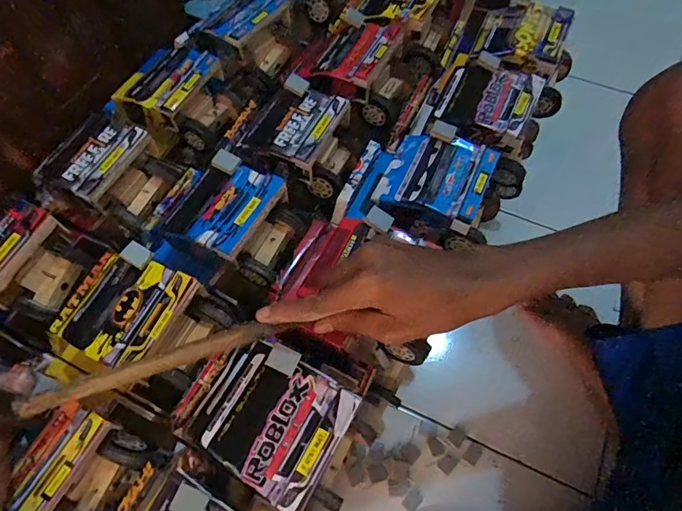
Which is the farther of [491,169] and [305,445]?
[491,169]

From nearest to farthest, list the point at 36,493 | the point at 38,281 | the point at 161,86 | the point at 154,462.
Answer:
the point at 36,493 → the point at 154,462 → the point at 38,281 → the point at 161,86

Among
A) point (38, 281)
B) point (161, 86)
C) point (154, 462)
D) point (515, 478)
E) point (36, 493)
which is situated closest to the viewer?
point (36, 493)

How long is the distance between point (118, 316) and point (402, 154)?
33.1cm

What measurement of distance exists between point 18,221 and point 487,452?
648mm

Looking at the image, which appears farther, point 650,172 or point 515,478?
point 515,478

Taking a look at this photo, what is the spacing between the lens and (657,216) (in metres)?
0.376

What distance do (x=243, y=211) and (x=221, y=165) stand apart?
0.211ft

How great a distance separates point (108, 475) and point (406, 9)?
61.4 cm

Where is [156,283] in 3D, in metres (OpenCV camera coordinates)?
(-0.170, 0.025, 0.416)

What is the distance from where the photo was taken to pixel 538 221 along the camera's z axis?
2.688ft

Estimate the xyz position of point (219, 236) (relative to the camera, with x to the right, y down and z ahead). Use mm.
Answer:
(-116, -18, 434)

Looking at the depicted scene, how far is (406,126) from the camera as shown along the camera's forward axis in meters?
0.555

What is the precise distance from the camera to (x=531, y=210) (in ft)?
2.670

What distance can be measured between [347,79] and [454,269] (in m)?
0.295

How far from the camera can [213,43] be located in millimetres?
588

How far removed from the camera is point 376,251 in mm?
343

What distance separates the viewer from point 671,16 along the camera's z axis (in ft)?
3.842

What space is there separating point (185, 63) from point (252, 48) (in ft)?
0.313

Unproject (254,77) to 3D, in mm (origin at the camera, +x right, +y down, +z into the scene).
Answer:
(-115, -237, 602)

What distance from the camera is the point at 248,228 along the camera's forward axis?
0.436m

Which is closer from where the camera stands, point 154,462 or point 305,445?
point 305,445

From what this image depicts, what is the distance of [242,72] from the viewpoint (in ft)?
1.961
